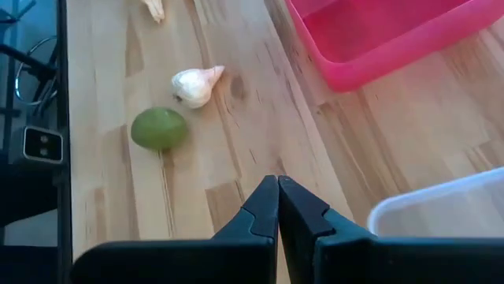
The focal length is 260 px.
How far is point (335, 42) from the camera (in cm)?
27.6
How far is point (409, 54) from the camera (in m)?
0.225
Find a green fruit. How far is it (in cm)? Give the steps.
Location: (158, 128)
Edge pixels: (135, 120), (184, 138)
Apparent size = √((184 - 135)² + (138 - 120)²) = 52 px
Real size ≈ 5.5 cm
Depth = focal length × real size / apparent size = 260 × 5.5 / 52 = 27.5 cm
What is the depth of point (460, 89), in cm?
22.7
